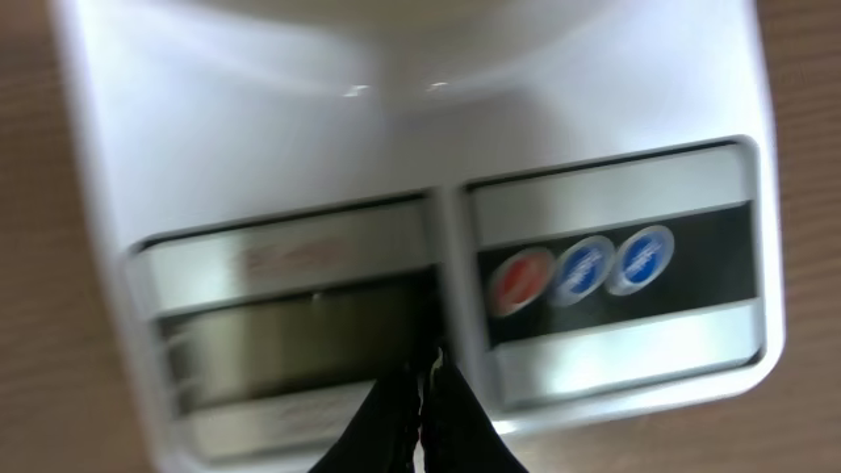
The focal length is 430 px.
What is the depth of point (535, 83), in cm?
9.8
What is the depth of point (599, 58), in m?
0.10
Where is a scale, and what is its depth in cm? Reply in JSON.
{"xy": [355, 199], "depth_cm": 9.5}
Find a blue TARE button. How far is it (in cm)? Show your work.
Location: (647, 251)
Opposite edges: (609, 291), (669, 230)
Apparent size = √((669 - 609)² + (291 - 230)²) = 86 px
True size ≈ 2.0 cm
Depth = focal length × true size / apparent size = 430 × 2.0 / 86 = 10.0 cm
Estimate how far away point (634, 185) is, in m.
0.10
